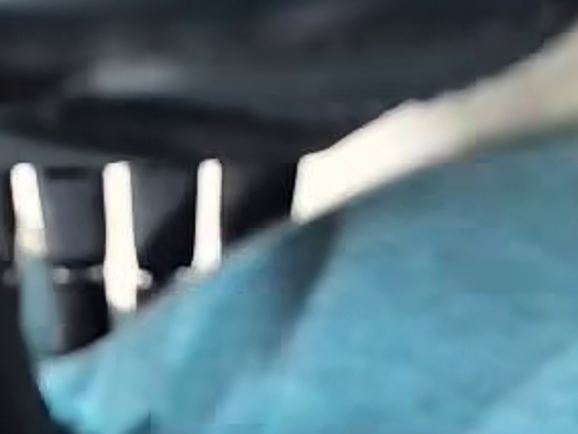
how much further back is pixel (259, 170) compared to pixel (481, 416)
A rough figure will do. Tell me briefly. Looks like 4 centimeters.
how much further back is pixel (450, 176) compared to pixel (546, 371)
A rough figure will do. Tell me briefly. Looks like 2 centimeters.
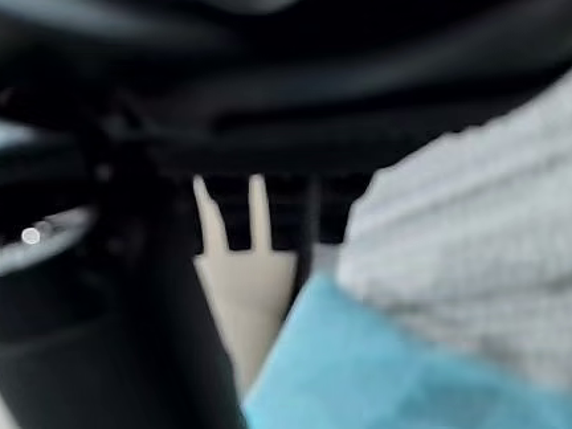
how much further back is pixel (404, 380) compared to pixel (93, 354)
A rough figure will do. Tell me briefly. Looks like 18 centimeters.
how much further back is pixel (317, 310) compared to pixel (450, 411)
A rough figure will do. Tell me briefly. Looks like 13 centimeters.
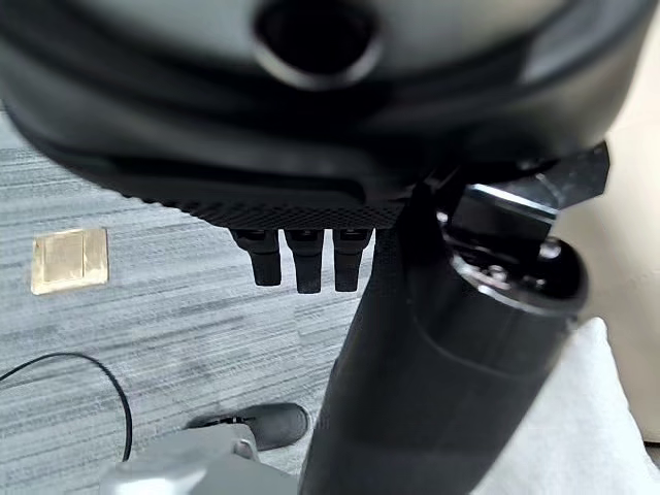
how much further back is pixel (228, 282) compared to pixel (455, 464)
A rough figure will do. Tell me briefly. Looks like 55 centimeters.
